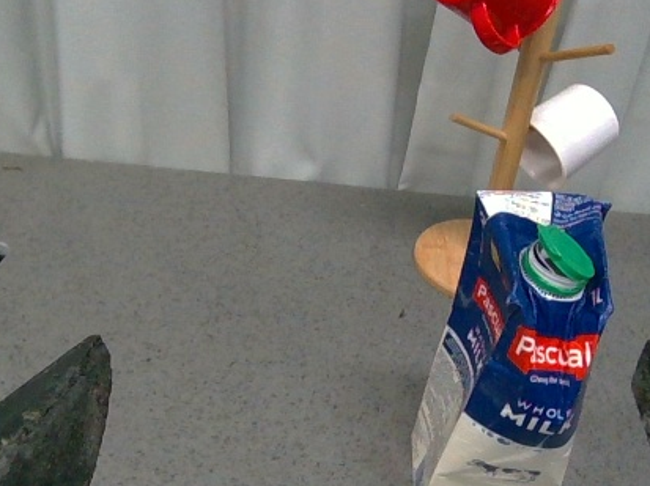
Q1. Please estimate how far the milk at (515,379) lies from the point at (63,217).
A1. 49.9 cm.

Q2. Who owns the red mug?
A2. I can't tell from the photo who owns it.

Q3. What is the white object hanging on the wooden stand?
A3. It is a white mug.

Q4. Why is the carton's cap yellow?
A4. The cap is green, not yellow.

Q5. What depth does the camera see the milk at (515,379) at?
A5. 28.5 cm.

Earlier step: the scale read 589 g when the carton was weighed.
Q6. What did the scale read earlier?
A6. The scale read 589 g.

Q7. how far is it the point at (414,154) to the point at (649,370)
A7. 60.8 cm.

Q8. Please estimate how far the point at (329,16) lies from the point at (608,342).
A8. 39.8 cm.

